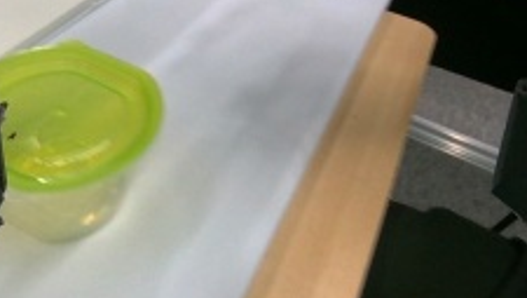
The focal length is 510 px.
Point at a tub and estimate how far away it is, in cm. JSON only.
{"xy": [71, 137], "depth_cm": 24.8}
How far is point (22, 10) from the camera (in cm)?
41.2
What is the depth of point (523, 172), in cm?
8.5
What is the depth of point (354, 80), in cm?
44.6
